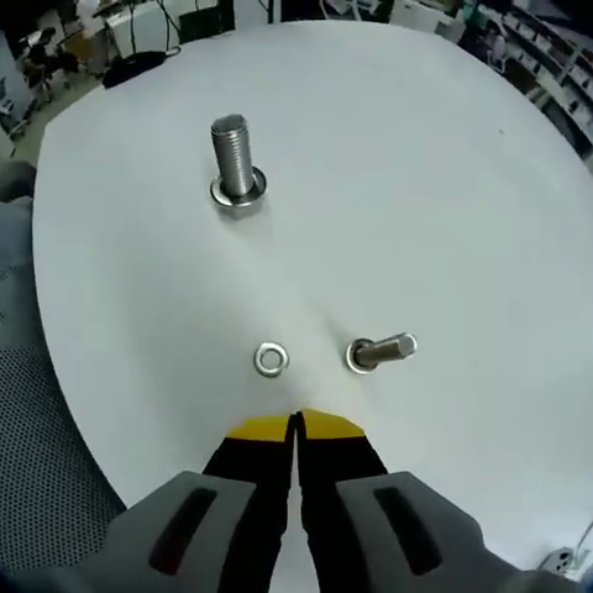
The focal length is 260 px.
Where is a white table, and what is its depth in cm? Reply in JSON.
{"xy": [426, 185], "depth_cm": 18.1}
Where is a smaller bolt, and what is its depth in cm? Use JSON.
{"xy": [381, 352], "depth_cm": 10.1}
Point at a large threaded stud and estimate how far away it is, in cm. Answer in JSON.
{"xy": [235, 164], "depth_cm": 12.8}
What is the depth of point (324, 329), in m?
0.146
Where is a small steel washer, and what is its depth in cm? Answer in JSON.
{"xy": [271, 361], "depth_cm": 14.0}
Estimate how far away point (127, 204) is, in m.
0.170
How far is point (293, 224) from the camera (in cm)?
16.5
